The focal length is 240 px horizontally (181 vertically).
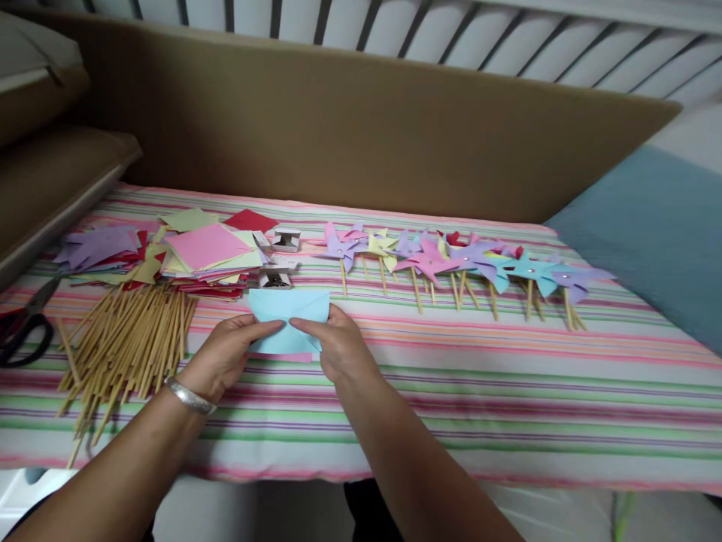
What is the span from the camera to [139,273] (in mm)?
290

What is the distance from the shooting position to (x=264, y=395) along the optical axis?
0.270 meters

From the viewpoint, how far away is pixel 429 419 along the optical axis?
0.328 meters

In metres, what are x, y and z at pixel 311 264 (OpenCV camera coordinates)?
(-0.094, -0.017, 0.462)

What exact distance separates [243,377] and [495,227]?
825mm

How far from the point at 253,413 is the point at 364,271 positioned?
350 mm

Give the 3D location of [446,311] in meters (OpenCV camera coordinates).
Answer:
(0.139, 0.094, 0.495)

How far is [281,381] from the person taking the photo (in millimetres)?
291

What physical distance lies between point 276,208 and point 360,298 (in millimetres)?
383

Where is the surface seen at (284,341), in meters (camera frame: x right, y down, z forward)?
(-0.087, 0.112, 0.270)

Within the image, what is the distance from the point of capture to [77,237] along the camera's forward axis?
0.272m

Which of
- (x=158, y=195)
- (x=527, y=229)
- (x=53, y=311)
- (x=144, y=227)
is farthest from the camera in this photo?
(x=527, y=229)

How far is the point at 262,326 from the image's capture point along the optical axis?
0.240 m

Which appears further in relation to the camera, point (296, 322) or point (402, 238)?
point (402, 238)

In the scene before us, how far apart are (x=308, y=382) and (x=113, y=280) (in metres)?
0.358

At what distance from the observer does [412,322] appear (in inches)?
17.44

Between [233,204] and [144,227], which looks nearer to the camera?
[144,227]

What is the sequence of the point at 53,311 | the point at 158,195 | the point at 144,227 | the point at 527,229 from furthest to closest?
the point at 527,229, the point at 158,195, the point at 144,227, the point at 53,311

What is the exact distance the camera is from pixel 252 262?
0.323 metres

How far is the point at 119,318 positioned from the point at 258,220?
1.253 feet

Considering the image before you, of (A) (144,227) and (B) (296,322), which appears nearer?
(B) (296,322)

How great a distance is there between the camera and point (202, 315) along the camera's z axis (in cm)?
30.0

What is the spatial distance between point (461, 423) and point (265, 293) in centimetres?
31.1
